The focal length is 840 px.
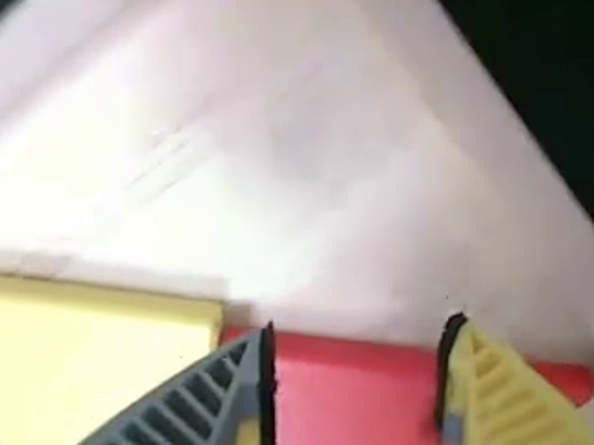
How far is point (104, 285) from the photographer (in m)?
0.151

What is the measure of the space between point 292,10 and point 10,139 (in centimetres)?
5.2

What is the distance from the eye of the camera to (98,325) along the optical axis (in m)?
0.149

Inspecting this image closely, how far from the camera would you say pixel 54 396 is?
6.06 inches

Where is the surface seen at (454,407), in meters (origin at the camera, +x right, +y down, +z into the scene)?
(0.021, 0.025, 0.112)

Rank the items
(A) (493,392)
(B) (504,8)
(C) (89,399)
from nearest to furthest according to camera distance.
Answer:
(A) (493,392) → (B) (504,8) → (C) (89,399)

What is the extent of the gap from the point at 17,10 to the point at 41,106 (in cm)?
1.6

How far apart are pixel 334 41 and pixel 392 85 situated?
0.46 inches

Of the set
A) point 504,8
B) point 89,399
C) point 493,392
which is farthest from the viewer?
point 89,399

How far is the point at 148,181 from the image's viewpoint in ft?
0.472

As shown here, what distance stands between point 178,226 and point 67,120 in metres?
0.025

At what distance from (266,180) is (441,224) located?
31mm

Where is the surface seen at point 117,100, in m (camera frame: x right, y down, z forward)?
(-0.030, -0.020, 0.140)

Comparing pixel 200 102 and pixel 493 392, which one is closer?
pixel 493 392

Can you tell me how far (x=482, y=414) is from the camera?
0.107m

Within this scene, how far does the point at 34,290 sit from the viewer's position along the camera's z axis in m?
0.151

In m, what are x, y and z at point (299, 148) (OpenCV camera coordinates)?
(0.000, -0.012, 0.141)

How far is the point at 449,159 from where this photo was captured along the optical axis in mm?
140

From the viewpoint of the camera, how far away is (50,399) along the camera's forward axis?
15.4 centimetres

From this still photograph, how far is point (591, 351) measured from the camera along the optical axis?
15.1cm

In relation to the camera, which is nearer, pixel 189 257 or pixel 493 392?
pixel 493 392

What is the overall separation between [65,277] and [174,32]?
0.048m
